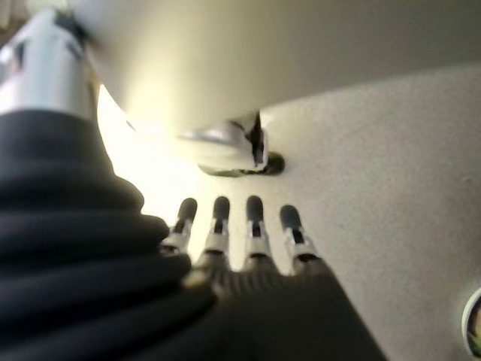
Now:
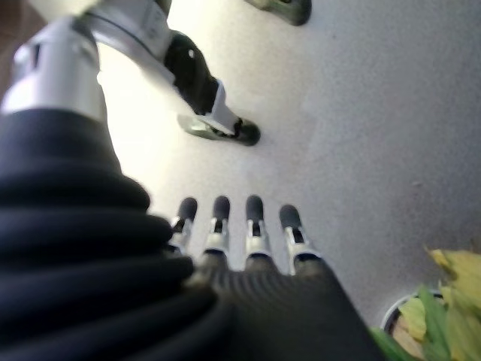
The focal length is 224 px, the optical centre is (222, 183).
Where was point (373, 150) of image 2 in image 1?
[419, 155]
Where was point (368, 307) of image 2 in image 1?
[445, 308]
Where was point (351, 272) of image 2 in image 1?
[424, 279]
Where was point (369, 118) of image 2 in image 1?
[408, 124]
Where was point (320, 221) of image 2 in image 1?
[384, 235]
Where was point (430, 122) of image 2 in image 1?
[464, 117]
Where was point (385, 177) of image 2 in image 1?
[437, 179]
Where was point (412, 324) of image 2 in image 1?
out of view
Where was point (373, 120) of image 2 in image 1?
[412, 126]
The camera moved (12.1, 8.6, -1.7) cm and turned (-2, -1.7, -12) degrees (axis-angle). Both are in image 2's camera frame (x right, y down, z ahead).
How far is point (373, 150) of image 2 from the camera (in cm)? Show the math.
Same point in image 1: (419, 155)
Lens distortion: small
Corrected for the turn = (419, 155) rotated by (2, 1.7, 12) degrees = (434, 190)
Shift in x = 434 − 373 = 61 px
Pixels from centre = 434 − 222 = 212 px
Depth = (focal length × move right − pixels from centre × move ahead) / shift = (224 × 12.1 − 212 × (-1.7)) / 61 = (2710.4 − (-360.4)) / 61 = 3070.8 / 61 = 50.3 cm
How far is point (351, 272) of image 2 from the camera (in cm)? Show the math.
Same point in image 1: (424, 279)
Lens distortion: small
Corrected for the turn = (424, 279) rotated by (2, 1.7, 12) degrees = (409, 313)
Shift in x = 409 − 351 = 58 px
Pixels from centre = 409 − 222 = 187 px
Depth = (focal length × move right − pixels from centre × move ahead) / shift = (224 × 12.1 − 187 × (-1.7)) / 58 = (2710.4 − (-317.9)) / 58 = 3028.3 / 58 = 52.2 cm
